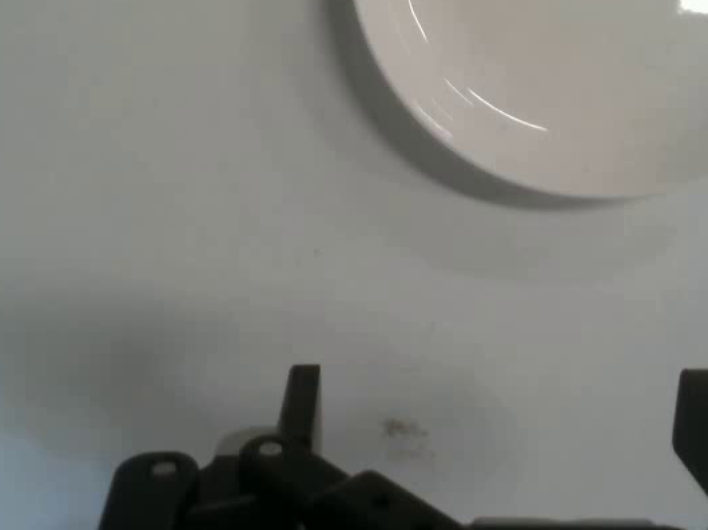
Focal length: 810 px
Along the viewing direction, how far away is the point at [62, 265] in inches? 13.1
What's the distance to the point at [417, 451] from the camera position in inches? 12.9
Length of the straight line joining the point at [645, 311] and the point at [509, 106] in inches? 3.8
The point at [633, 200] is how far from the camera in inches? 12.3
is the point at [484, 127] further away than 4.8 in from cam Yes.
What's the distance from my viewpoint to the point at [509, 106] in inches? 11.9
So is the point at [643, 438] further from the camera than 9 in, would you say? Yes.
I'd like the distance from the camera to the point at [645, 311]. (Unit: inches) 12.4
